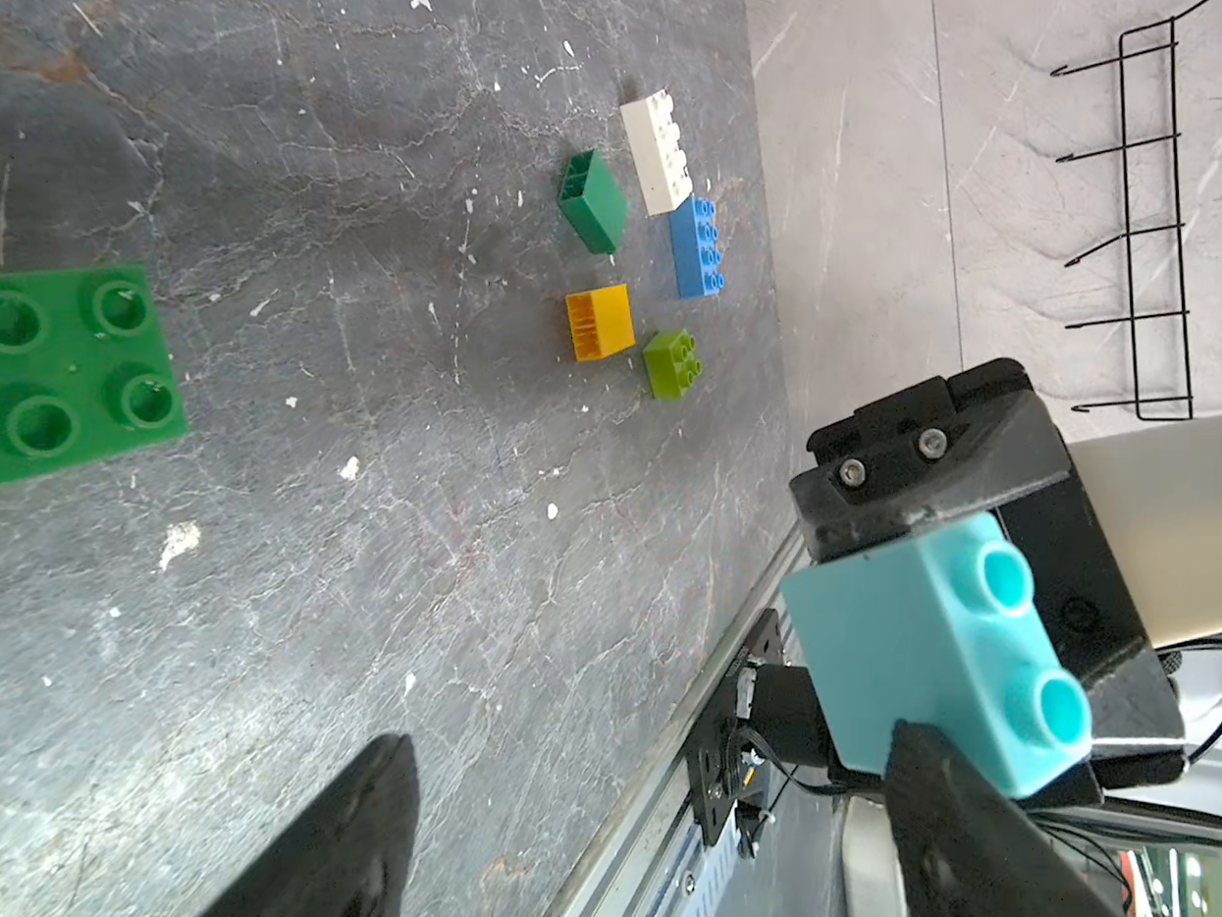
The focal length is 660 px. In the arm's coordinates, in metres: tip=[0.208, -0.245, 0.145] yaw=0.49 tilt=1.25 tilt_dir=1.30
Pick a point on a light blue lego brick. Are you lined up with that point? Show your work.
Light blue lego brick: at (915, 617)
Spot straight below the gripper: (135, 716)
Gap right in the image ≈ 0.008 m
Gap up in the image ≈ 0.021 m
Image right, in the arm's axes = (cos(yaw), sin(yaw)) = (cos(0.49), sin(0.49)) = (0.882, 0.471)
Image up, in the arm's axes = (-sin(yaw), cos(yaw)) = (-0.471, 0.882)
Move = gap right × image right + gap up × image up = 0.008 × (0.882, 0.471) + 0.021 × (-0.471, 0.882) = (-0.003, 0.022) m
Target = tip + move = (0.208, -0.245) + (-0.003, 0.022) = (0.205, -0.223) m
Distance to move = √((-0.003)² + 0.022²) = 0.022 m
Lined up (within 0.02 m)? 0.022 ≥ 0.02, so no
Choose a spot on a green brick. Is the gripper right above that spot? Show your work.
Green brick: at (31, 363)
Spot straight below the gripper: (135, 716)
Gap right in the image ≈ -0.048 m
Gap up in the image ≈ 0.059 m
Image right, in the arm's axes = (cos(yaw), sin(yaw)) = (cos(0.49), sin(0.49)) = (0.882, 0.471)
Image up, in the arm's axes = (-sin(yaw), cos(yaw)) = (-0.471, 0.882)
Move = gap right × image right + gap up × image up = -0.048 × (0.882, 0.471) + 0.059 × (-0.471, 0.882) = (-0.070, 0.029) m
Target = tip + move = (0.208, -0.245) + (-0.070, 0.029) = (0.138, -0.216) m
Distance to move = √((-0.070)² + 0.029²) = 0.076 m
Lined up (within 0.02 m)? 0.076 ≥ 0.02, so no
